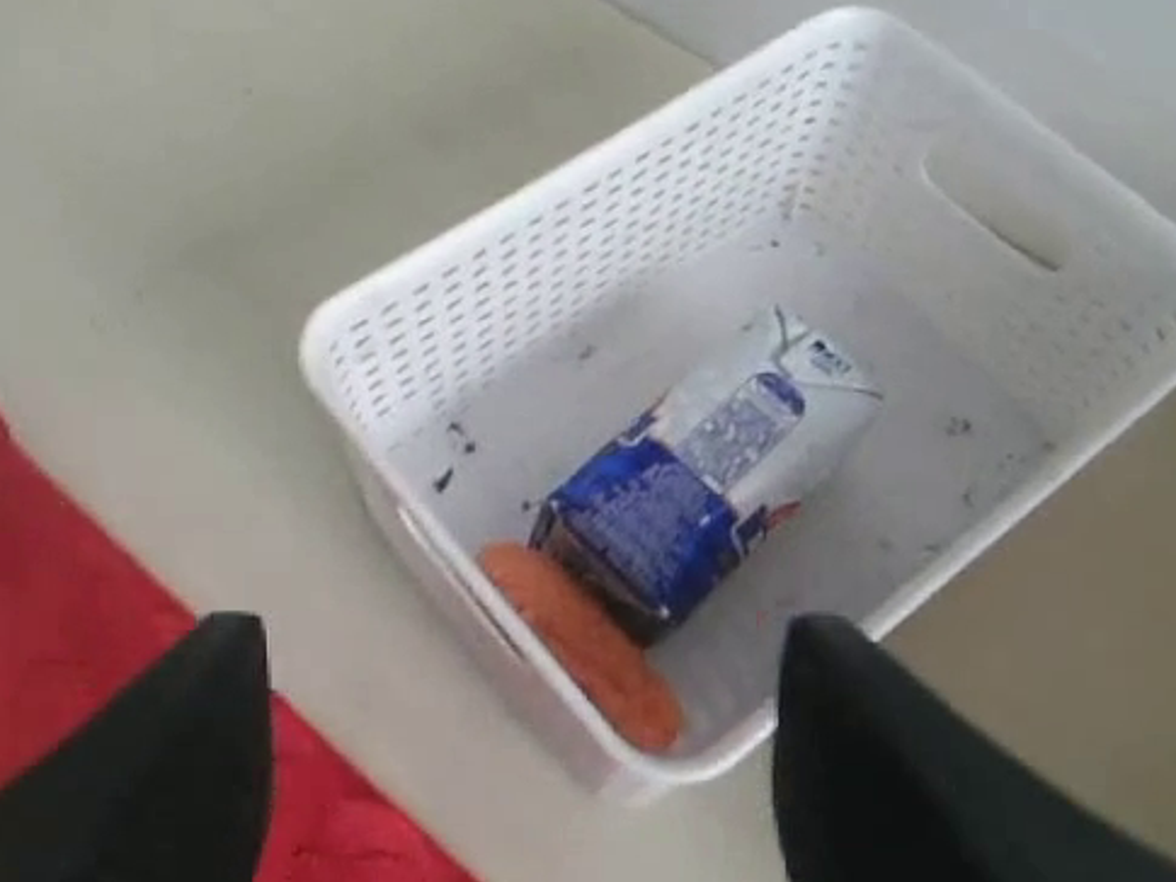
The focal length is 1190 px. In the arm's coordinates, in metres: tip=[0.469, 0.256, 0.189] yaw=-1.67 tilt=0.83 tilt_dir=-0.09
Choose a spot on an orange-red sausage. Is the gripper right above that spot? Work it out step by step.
Orange-red sausage: pixel (580, 648)
Going straight down, the gripper lands at: (513, 878)
Error right in the picture ≈ 0.017 m
Error up in the picture ≈ 0.054 m
Picture right, in the arm's axes = (cos(yaw), sin(yaw)) = (cos(-1.67), sin(-1.67)) = (-0.099, -0.995)
Picture up, in the arm's axes = (-sin(yaw), cos(yaw)) = (0.995, -0.099)
Move = error right × picture right + error up × picture up = 0.017 × (-0.099, -0.995) + 0.054 × (0.995, -0.099) = (0.052, -0.022) m
Target = tip + move = (0.469, 0.256) + (0.052, -0.022) = (0.521, 0.234) m
Distance to move = √(0.052² + (-0.022)²) = 0.056 m
Lined up (within 0.02 m)? 0.056 ≥ 0.02, so no
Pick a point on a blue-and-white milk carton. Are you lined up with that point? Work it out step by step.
Blue-and-white milk carton: pixel (692, 493)
Going straight down, the gripper lands at: (513, 878)
Error right in the picture ≈ 0.046 m
Error up in the picture ≈ 0.091 m
Picture right, in the arm's axes = (cos(yaw), sin(yaw)) = (cos(-1.67), sin(-1.67)) = (-0.099, -0.995)
Picture up, in the arm's axes = (-sin(yaw), cos(yaw)) = (0.995, -0.099)
Move = error right × picture right + error up × picture up = 0.046 × (-0.099, -0.995) + 0.091 × (0.995, -0.099) = (0.086, -0.055) m
Target = tip + move = (0.469, 0.256) + (0.086, -0.055) = (0.555, 0.201) m
Distance to move = √(0.086² + (-0.055)²) = 0.102 m
Lined up (within 0.02 m)? 0.102 ≥ 0.02, so no
